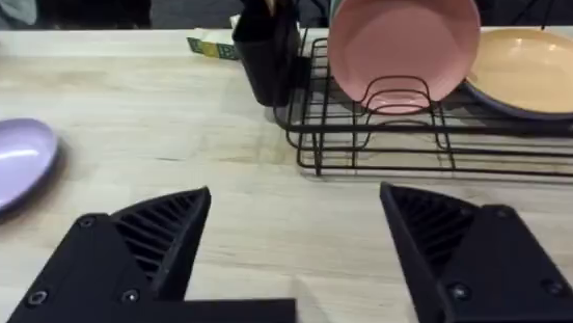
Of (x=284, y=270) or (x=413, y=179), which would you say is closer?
(x=284, y=270)

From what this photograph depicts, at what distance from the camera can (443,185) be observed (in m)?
0.425

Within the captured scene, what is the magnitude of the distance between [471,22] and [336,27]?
0.154 metres

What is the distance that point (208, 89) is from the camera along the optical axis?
58.1cm

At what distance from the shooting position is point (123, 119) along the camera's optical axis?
55.5 centimetres

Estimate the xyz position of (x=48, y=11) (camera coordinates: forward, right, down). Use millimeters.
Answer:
(1389, -872, -548)

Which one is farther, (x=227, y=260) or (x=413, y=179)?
(x=413, y=179)

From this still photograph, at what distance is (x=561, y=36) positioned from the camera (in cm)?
49.9

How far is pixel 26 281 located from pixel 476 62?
601 mm

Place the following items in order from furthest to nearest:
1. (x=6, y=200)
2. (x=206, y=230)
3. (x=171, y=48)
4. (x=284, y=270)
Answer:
(x=171, y=48) > (x=6, y=200) > (x=206, y=230) > (x=284, y=270)

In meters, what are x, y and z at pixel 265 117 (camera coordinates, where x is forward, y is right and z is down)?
(0.528, -0.030, -0.061)

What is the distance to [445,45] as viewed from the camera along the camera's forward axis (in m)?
0.460

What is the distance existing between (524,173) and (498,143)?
0.049 metres

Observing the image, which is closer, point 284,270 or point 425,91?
point 284,270

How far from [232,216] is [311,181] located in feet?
0.331

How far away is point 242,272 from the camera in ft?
1.257

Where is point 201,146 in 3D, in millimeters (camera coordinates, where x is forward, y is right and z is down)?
(503, -112, -19)

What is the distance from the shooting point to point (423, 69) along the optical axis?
1.572 feet

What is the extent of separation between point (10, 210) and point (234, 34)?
0.346 metres

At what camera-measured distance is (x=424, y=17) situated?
1.466 feet

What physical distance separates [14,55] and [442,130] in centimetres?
76.4

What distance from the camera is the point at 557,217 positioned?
38.7 cm

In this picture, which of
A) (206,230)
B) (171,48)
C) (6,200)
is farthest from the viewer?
(171,48)
